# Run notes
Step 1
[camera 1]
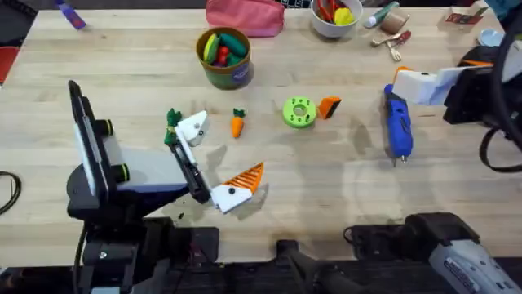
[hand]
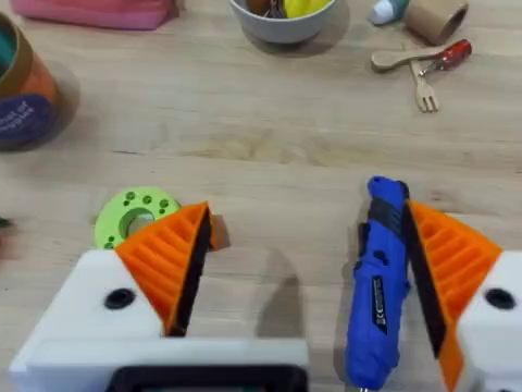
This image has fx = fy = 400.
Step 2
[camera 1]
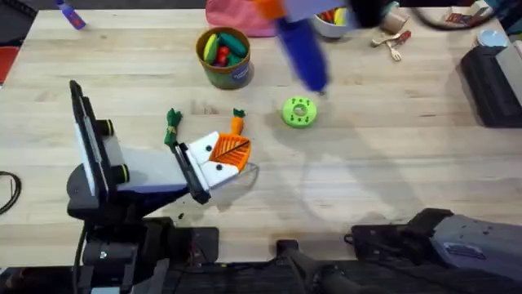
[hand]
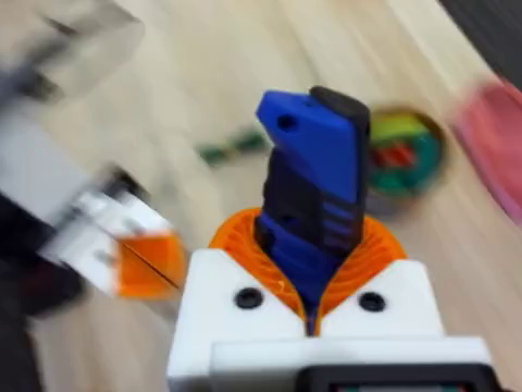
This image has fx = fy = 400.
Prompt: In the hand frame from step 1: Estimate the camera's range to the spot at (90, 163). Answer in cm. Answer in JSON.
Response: {"value_cm": 48.2}

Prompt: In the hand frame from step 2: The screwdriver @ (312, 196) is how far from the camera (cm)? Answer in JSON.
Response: {"value_cm": 15.7}

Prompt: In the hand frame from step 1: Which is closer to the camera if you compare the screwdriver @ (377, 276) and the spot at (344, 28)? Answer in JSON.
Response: {"value": "screwdriver @ (377, 276)"}

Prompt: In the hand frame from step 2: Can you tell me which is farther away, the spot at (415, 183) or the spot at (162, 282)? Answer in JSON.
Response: {"value": "spot at (415, 183)"}

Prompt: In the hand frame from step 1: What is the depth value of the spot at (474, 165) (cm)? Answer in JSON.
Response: {"value_cm": 43.3}

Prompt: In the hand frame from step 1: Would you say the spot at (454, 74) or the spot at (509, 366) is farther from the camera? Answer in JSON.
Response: {"value": "spot at (454, 74)"}

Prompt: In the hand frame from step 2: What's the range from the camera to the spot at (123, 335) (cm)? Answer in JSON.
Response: {"value_cm": 51.5}

